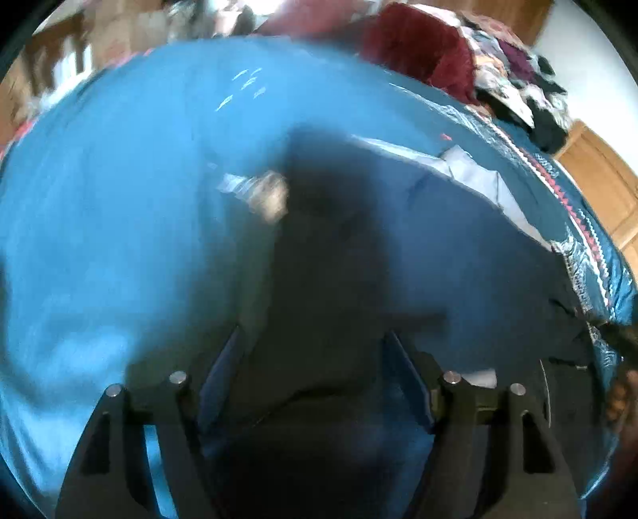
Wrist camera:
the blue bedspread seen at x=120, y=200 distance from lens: 13.5 cm
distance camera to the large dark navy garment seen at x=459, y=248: 18.9 cm
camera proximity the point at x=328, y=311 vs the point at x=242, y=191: the point at x=328, y=311
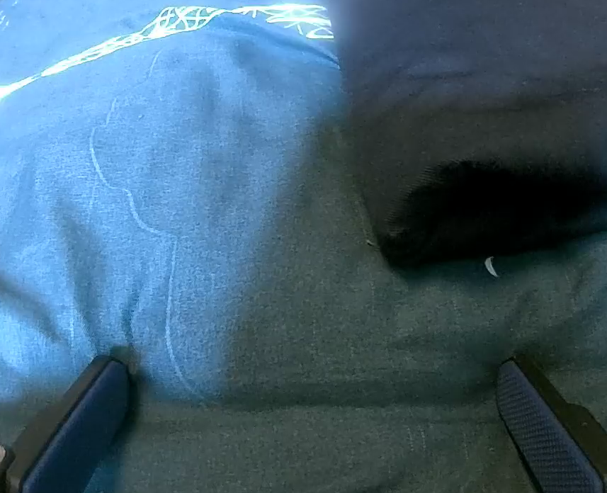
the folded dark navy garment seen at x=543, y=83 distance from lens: 10.5 cm
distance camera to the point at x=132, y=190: 13.4 cm
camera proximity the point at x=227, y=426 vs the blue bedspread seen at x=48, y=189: the point at x=227, y=426
